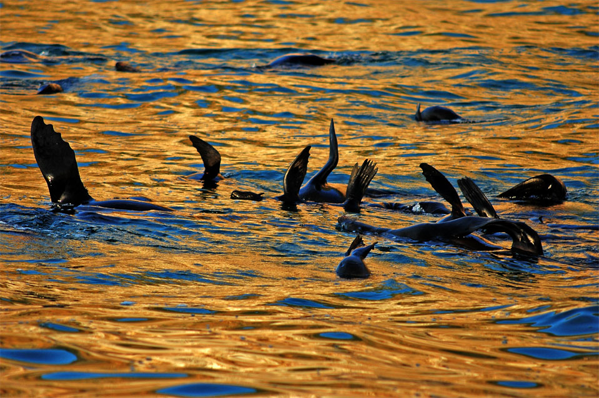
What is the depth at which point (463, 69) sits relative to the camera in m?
27.6

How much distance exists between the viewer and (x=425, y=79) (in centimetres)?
2650

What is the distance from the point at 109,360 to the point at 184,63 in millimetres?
23490

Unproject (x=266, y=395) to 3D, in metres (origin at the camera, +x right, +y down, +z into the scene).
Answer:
(-0.11, 0.64, 4.62)

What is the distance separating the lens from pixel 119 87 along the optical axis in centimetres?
2444

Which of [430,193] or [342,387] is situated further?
[430,193]

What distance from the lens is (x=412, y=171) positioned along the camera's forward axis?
1667 cm

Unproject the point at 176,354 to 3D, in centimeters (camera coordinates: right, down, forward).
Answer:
(-47, 59, 544)

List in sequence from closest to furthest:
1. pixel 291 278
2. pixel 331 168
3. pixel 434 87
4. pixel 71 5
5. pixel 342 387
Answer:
pixel 342 387, pixel 291 278, pixel 331 168, pixel 434 87, pixel 71 5

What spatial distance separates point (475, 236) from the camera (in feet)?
34.0

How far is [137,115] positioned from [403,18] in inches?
650

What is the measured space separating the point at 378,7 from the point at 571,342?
3440cm

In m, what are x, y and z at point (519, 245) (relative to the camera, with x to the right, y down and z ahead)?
(1.52, 0.32, 9.84)

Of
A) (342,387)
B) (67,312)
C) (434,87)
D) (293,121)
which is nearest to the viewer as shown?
(342,387)

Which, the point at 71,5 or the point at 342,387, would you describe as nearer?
the point at 342,387

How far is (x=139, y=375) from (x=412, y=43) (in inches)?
1060

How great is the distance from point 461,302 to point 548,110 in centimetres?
1519

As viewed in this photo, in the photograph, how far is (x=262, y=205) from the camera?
13.1 m

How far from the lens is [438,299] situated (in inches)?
305

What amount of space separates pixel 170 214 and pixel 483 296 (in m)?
4.33

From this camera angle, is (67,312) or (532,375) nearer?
(532,375)

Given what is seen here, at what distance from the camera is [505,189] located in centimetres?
1520

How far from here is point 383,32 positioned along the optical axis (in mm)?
34125
